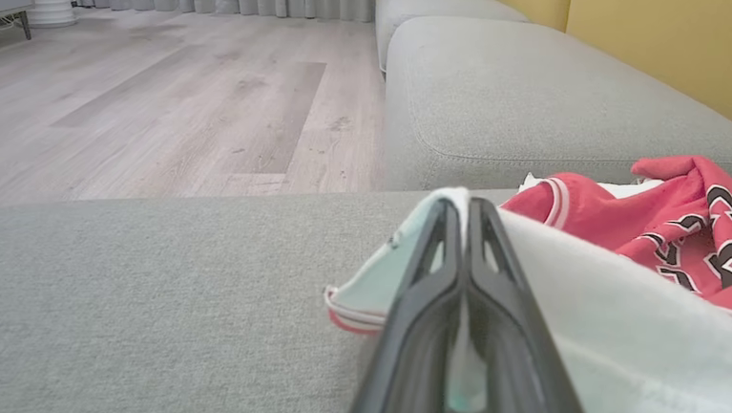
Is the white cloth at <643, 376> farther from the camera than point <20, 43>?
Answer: No
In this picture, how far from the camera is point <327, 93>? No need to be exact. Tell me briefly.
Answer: The camera sees point <327, 93> at a depth of 189 cm.
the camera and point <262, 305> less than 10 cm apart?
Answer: No
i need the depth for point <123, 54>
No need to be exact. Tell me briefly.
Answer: Point <123, 54> has a depth from the camera of 236 cm.
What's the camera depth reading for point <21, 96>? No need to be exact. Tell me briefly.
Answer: Relative to the camera, point <21, 96> sits at a depth of 179 cm.
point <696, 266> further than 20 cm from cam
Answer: Yes
